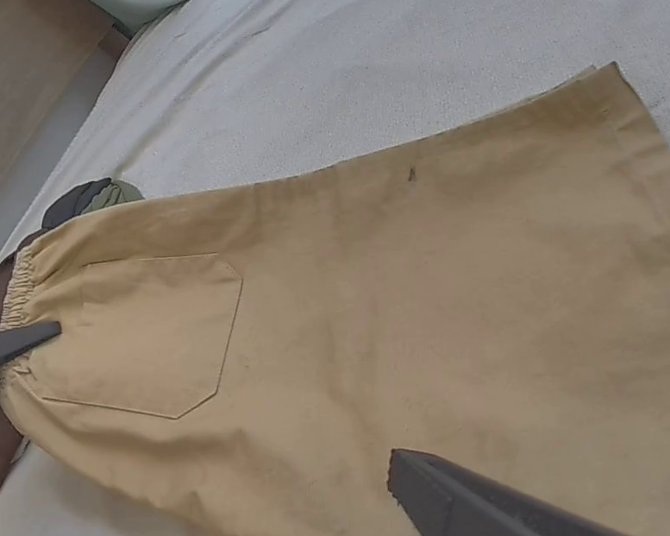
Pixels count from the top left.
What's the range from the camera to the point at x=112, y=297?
approximately 11.9 inches
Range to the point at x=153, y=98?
approximately 28.0 inches
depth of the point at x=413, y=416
approximately 8.4 inches
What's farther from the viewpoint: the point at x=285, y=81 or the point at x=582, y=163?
the point at x=285, y=81
